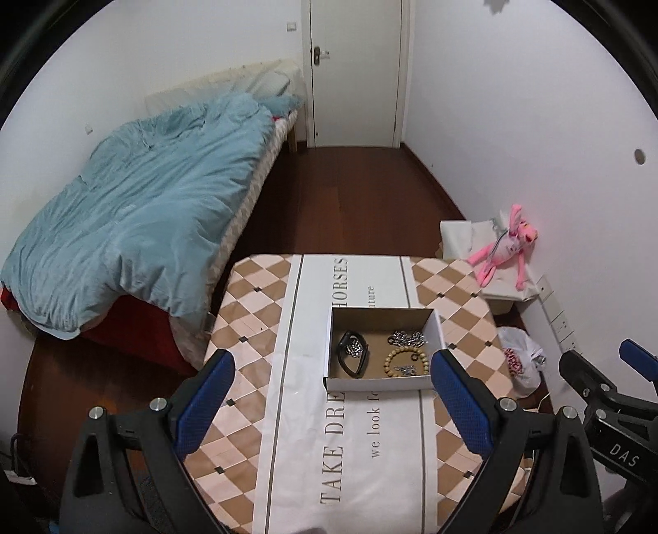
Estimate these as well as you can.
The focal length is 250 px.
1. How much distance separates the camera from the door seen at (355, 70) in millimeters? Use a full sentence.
The door seen at (355, 70) sits 1637 millimetres from the camera.
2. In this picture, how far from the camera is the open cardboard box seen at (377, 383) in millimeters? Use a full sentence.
From where the picture was taken, the open cardboard box seen at (377, 383) is about 332 millimetres away.
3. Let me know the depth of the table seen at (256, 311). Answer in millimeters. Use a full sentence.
The picture puts the table seen at (256, 311) at a depth of 474 millimetres.
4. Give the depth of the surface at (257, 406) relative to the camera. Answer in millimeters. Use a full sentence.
From the look of it, the surface at (257, 406) is 353 millimetres from the camera.
